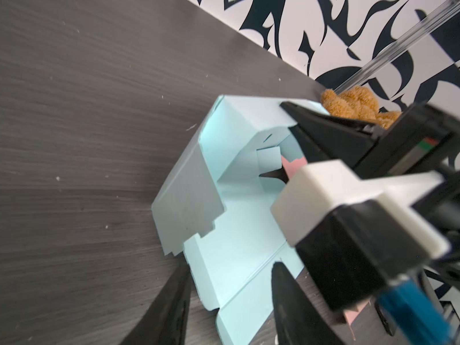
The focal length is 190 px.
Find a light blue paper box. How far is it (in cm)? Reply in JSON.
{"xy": [236, 233], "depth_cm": 24.9}
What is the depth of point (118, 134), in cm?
21.9
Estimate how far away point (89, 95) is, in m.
0.219
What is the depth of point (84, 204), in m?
0.175
